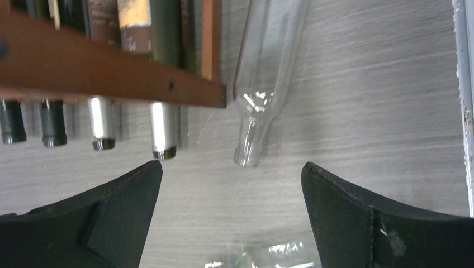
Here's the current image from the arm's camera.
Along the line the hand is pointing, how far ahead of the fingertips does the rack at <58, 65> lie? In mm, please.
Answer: 11 mm from the fingertips.
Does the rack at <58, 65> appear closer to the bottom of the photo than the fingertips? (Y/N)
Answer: N.
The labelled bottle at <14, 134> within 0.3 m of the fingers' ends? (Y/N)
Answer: N
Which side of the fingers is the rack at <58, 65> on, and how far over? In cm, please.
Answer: For the rack at <58, 65>: 7.6 cm left.
